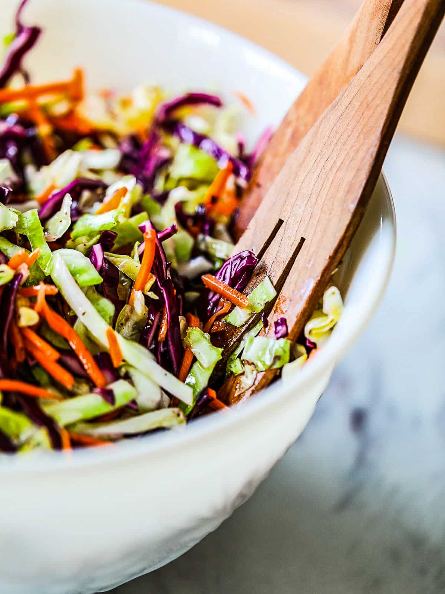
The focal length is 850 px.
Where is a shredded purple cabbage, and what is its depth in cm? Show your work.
Position in the image: (208, 148)
Opposite edges: (166, 122), (250, 175)
Size in pixels = sqrt((250 - 166)**2 + (175 - 122)**2) = 99 px
Physical size ~ 6.0 cm
Distance = focal length * physical size / size in pixels = 850 * 6.0 / 99 = 51.5 cm
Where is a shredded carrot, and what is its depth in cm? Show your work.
Position in the image: (74, 344)
Opposite edges: (37, 298), (105, 385)
Size in pixels = sqrt((105 - 37)**2 + (385 - 298)**2) = 110 px
Physical size ~ 4.6 cm
Distance = focal length * physical size / size in pixels = 850 * 4.6 / 110 = 35.5 cm
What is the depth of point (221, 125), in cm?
52.7
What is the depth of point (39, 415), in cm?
33.2
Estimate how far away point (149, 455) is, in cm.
29.4
